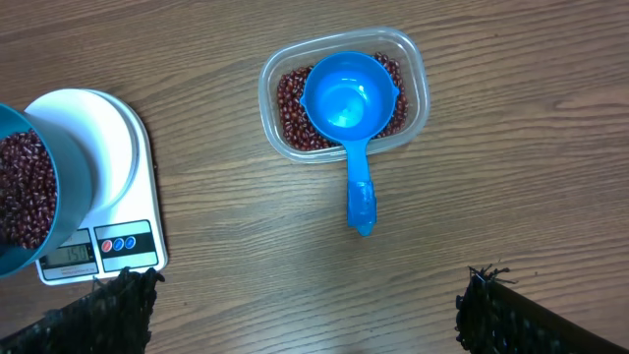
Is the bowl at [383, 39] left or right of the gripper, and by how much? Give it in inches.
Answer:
right: 2.7 in
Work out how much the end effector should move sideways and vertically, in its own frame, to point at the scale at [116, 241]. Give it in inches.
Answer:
left: 8.9 in, down: 5.9 in
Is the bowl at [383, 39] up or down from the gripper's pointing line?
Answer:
up
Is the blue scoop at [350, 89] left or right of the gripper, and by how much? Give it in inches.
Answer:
right: 1.5 in
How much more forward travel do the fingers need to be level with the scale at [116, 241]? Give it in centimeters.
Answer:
22.7 cm
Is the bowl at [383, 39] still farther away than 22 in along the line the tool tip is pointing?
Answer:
no
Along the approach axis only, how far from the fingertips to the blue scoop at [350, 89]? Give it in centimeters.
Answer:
27.5 cm
